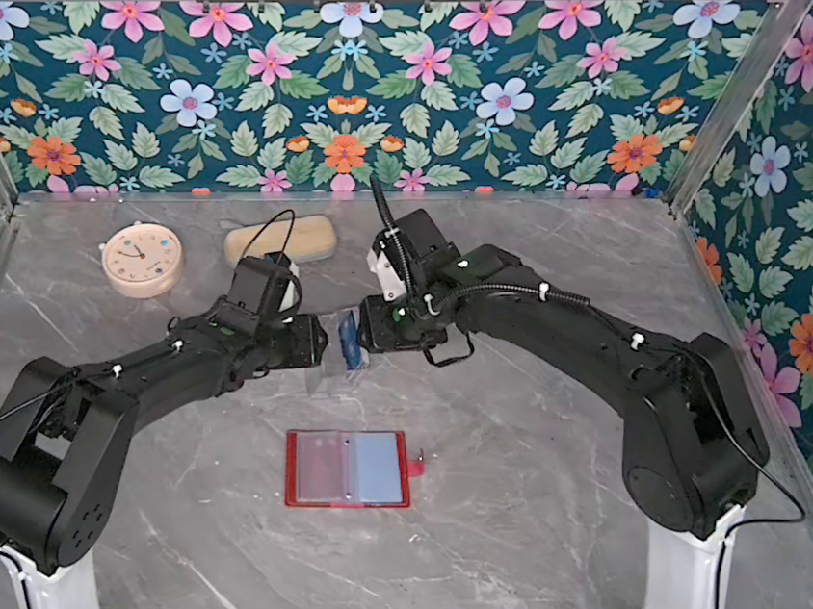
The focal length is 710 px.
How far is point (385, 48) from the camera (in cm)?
105.2
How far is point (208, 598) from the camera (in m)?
0.831
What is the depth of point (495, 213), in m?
1.212
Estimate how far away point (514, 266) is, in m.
0.678
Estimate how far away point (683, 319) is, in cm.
107.4
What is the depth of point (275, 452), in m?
0.941
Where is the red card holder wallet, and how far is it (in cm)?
(326, 469), 91.6 cm
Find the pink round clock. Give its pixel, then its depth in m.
(142, 260), 1.114 m
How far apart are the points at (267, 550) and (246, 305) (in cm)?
32.5
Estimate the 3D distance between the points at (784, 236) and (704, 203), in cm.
20.3
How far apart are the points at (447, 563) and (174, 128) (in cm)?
77.0
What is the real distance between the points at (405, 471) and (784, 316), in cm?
60.2
